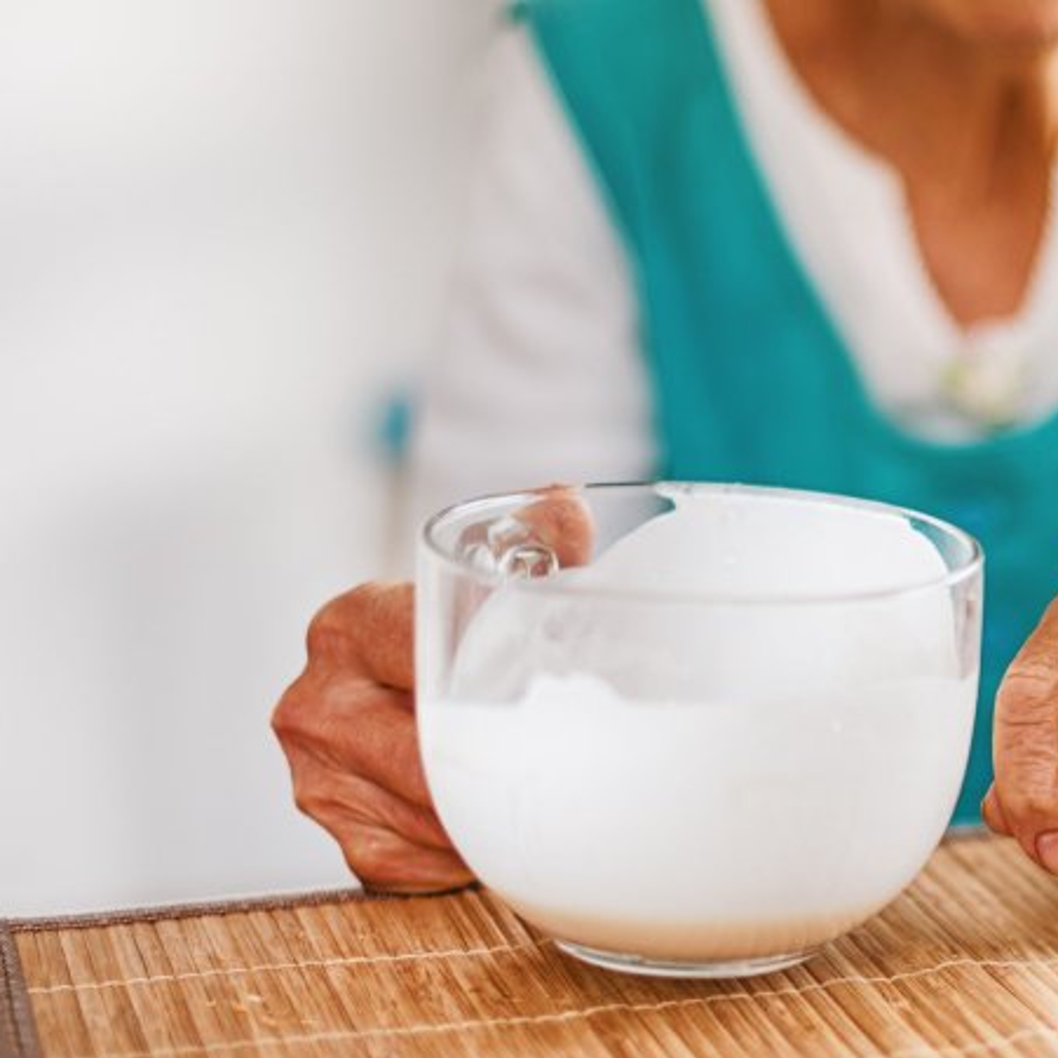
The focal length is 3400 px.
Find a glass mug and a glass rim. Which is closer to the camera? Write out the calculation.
Glass mug: pixel (693, 714), depth ≈ 68.3 cm
Glass rim: pixel (702, 489), depth ≈ 76.3 cm
Comparison: 68.3 < 76.3
Closer: glass mug
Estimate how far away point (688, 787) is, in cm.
68.7
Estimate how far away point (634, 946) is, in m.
0.719
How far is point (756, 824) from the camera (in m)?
0.694
